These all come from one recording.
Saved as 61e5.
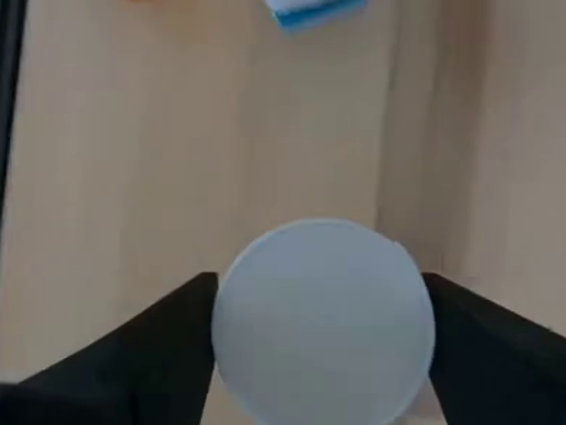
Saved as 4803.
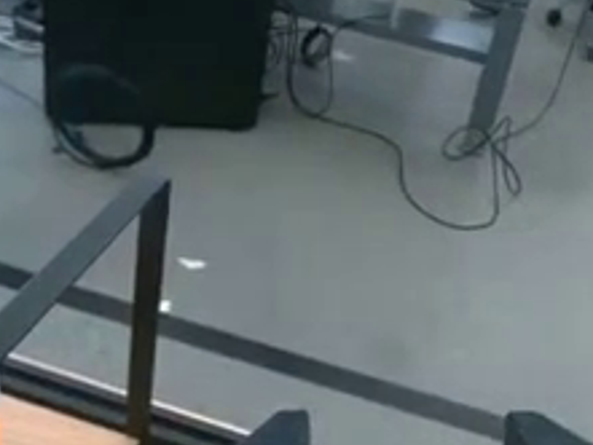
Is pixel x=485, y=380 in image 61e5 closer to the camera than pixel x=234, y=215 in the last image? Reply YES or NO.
YES

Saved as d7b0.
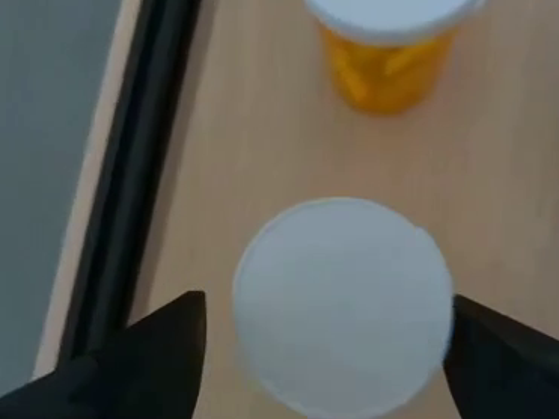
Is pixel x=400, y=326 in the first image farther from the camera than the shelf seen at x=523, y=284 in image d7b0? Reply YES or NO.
NO

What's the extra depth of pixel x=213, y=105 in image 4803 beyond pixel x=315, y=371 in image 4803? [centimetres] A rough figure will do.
66

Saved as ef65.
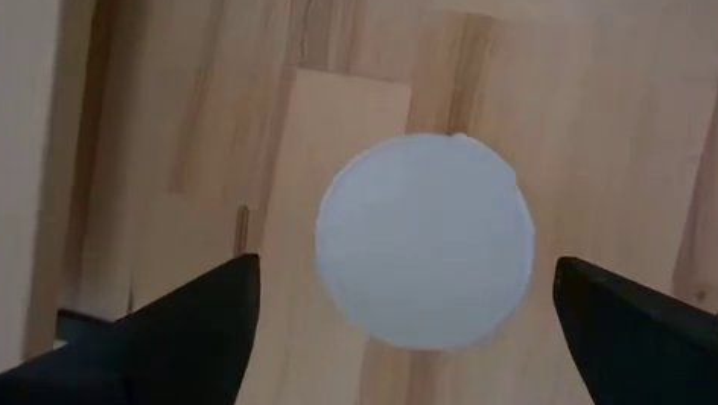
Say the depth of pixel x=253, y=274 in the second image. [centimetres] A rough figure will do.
197

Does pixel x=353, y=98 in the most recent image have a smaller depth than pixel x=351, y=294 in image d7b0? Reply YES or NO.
NO

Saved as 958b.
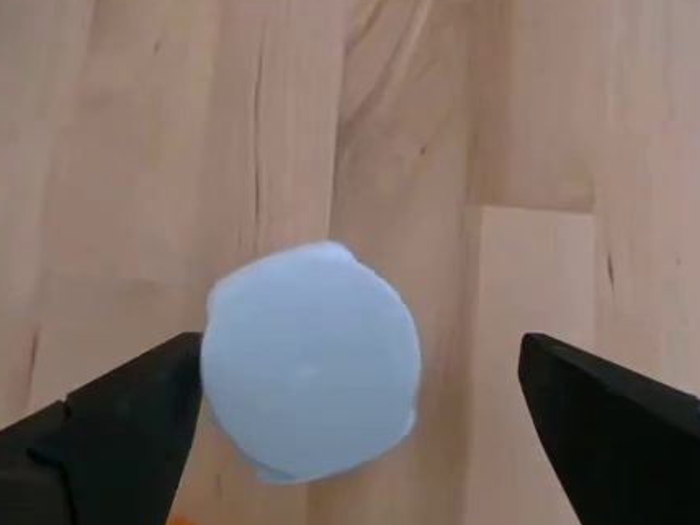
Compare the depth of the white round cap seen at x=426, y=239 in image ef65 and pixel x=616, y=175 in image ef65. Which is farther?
pixel x=616, y=175 in image ef65

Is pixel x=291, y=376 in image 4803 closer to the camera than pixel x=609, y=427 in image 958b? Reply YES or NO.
NO

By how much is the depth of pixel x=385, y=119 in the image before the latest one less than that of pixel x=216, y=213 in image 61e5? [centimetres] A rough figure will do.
6

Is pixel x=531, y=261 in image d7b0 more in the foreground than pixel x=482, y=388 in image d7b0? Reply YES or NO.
NO

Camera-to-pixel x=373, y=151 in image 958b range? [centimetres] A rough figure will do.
18

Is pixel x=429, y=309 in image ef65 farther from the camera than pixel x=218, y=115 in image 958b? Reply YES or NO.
NO

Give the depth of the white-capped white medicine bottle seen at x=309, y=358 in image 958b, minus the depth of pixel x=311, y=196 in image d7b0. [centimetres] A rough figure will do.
-8

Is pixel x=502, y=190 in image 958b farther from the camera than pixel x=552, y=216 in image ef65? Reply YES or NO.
YES

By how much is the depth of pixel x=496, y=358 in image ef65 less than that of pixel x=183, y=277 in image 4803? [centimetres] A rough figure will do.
176

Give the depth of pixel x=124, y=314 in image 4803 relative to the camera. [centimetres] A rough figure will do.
175

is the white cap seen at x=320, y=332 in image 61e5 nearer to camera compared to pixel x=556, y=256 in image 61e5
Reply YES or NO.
YES

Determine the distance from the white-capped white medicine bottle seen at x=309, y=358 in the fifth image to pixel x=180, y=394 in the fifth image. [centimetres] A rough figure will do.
2

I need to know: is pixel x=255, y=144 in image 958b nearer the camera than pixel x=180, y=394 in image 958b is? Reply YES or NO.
NO

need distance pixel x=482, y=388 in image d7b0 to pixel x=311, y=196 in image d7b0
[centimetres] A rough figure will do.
9

